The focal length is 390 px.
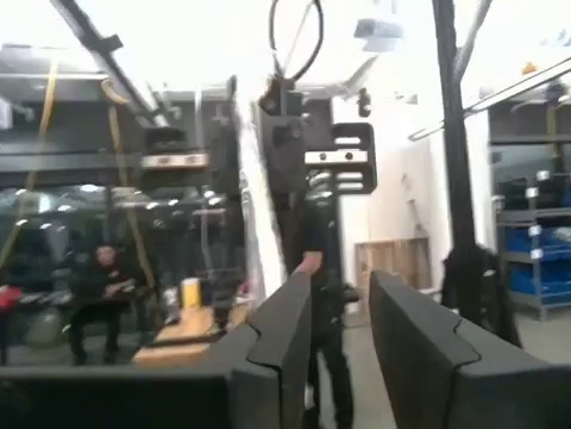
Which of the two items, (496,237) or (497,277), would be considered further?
(496,237)

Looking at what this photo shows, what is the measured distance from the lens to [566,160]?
16.206 ft

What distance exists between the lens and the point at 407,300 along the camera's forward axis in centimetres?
8.3

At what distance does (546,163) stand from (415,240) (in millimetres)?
2012

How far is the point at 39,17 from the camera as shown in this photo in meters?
3.200

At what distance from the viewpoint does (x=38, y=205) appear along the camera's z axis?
4495mm

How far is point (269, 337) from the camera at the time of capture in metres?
0.067

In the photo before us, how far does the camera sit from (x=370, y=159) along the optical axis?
30.5 centimetres

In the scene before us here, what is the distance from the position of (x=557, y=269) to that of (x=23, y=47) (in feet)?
20.017

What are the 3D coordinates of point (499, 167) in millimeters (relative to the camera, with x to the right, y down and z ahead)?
(2820, -621, 4915)

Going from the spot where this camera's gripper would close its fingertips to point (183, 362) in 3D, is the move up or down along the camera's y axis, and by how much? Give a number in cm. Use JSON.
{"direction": "down", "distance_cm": 65.7}

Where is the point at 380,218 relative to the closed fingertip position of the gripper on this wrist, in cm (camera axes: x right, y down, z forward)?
(129.6, 3.8, 516.9)

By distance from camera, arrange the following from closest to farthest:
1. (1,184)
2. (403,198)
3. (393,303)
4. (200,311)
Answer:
(393,303)
(200,311)
(1,184)
(403,198)

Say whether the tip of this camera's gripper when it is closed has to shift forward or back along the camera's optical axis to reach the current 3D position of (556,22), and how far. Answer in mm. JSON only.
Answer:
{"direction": "forward", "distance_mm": 2770}

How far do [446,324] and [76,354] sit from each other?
4976mm

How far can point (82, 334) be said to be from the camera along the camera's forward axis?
4.281 meters

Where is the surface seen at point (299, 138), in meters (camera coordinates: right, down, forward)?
(0.010, -0.054, 0.277)

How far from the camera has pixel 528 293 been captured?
177.06 inches

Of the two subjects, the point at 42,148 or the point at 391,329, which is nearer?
the point at 391,329

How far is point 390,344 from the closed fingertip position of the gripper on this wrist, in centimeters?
2.7

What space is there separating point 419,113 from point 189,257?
11.157ft

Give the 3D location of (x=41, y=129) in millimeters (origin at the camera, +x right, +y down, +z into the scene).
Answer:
(-2781, -969, 4541)

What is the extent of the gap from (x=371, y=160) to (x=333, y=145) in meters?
0.033

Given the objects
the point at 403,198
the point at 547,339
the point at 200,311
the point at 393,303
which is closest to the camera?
the point at 393,303

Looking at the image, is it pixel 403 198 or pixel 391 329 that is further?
pixel 403 198

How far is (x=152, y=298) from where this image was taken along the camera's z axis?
4.395 m

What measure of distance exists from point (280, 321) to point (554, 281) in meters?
5.497
